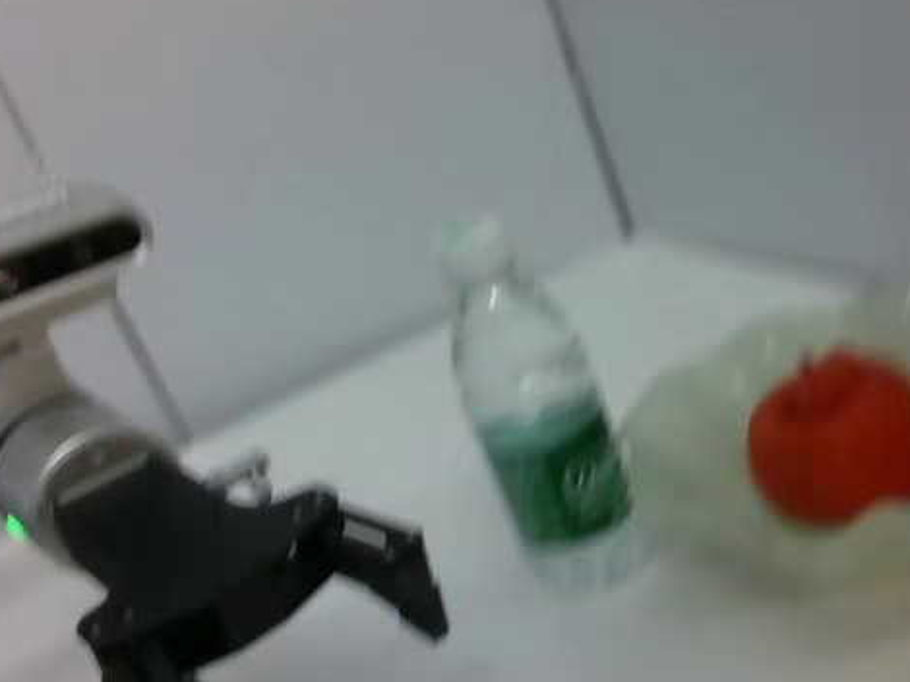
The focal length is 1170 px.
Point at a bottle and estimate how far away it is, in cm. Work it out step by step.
Position in the image: (527, 386)
Edges: (468, 222), (599, 585)
Apparent span = sqrt((599 - 468)**2 + (585 - 222)**2) = 386 px
Actual span ~ 17.4 cm
Depth = focal length * actual span / apparent span = 1170 * 17.4 / 386 = 52.7 cm
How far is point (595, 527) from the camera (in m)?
0.518
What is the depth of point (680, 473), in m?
0.528
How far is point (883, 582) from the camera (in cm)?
47.4
